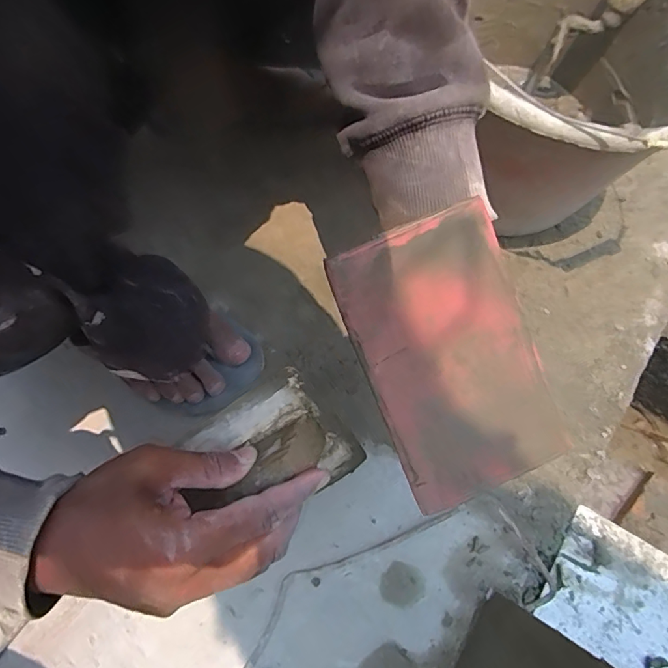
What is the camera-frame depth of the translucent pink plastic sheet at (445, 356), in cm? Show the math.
Opposite edges: (395, 228), (495, 487)
Physical size across the line of sight ≈ 14.3 cm
Apparent size = √((495 − 395)² + (487 − 228)²) = 278 px
Focal length ≈ 490 px
Distance = focal length × physical size ÷ apparent size = 490 × 14.3 ÷ 278 = 25.2 cm
